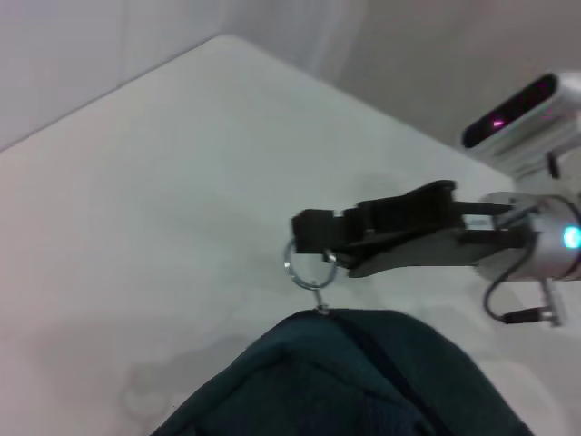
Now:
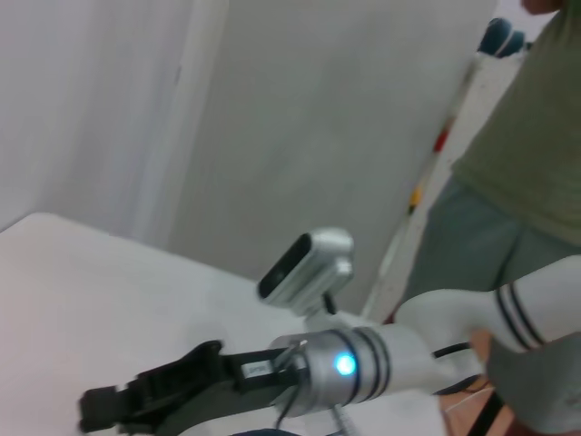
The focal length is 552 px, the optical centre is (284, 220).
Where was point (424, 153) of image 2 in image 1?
out of view
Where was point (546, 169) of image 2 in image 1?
out of view
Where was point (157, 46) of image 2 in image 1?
out of view
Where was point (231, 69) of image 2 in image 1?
out of view
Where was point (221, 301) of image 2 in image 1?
[398, 153]
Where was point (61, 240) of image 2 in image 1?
[248, 65]
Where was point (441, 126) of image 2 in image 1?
out of view
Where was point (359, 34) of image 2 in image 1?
out of view
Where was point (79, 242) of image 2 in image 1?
[264, 71]
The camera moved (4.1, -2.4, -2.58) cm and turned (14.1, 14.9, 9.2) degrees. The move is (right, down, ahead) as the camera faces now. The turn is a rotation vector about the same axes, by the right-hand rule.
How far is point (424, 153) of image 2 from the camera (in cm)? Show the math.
In image 1: out of view, so can't triangulate
Depth by eye ≈ 167.8 cm
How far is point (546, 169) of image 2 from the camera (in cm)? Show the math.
In image 1: out of view, so can't triangulate
Depth by eye ≈ 79.6 cm
